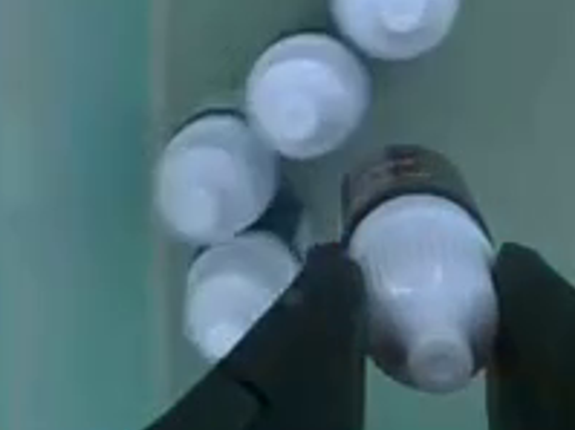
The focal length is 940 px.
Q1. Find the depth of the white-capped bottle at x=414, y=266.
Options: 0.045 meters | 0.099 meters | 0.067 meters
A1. 0.099 meters

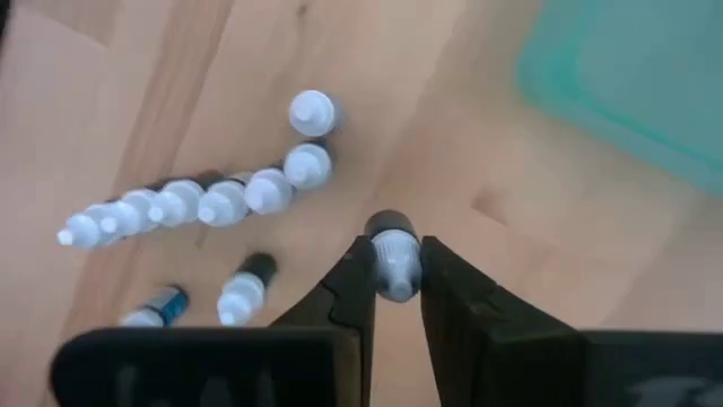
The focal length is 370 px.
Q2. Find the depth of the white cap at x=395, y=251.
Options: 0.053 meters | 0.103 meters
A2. 0.103 meters

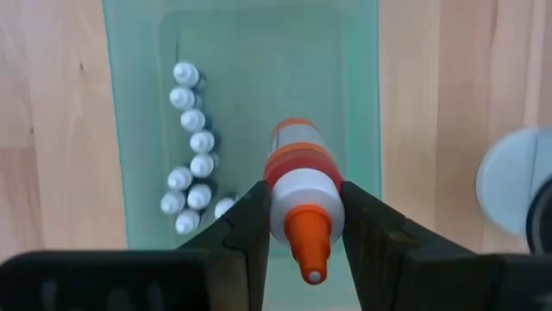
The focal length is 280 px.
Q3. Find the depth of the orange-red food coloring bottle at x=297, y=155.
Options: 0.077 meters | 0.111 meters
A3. 0.111 meters

